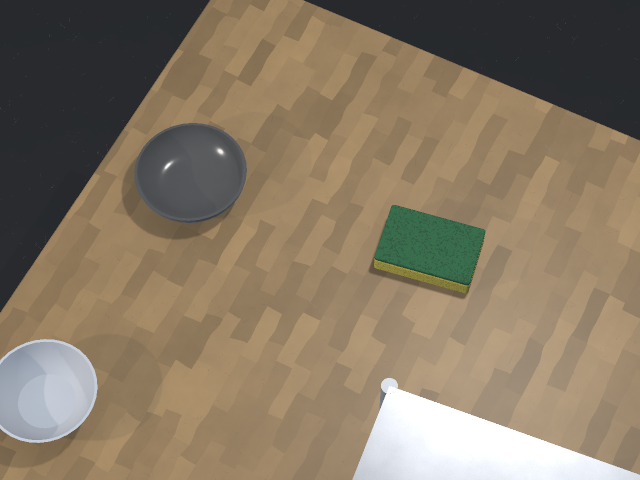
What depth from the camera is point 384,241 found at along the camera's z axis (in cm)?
173.7

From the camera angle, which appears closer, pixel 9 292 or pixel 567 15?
pixel 9 292

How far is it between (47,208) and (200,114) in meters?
1.01

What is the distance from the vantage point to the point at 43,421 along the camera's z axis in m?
1.67

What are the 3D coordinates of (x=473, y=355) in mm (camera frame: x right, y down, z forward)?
(170, 128, 1702)

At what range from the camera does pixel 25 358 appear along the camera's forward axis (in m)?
1.68

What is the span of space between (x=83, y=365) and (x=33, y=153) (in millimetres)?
1244

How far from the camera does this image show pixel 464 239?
173.7cm

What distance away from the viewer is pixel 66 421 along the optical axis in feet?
5.46

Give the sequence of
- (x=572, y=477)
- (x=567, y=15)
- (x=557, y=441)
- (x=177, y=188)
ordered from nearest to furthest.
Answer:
1. (x=572, y=477)
2. (x=557, y=441)
3. (x=177, y=188)
4. (x=567, y=15)

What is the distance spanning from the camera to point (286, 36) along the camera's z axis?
190.1cm

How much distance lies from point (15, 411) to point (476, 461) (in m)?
0.59

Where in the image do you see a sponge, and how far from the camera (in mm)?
(429,248), 1733 mm

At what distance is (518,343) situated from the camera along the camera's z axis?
170.8 cm

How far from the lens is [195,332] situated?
5.639 ft

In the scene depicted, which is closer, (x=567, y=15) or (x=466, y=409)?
(x=466, y=409)

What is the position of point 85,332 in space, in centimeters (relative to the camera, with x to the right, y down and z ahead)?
(-26.3, 10.4, 172.0)

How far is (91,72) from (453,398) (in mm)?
1466
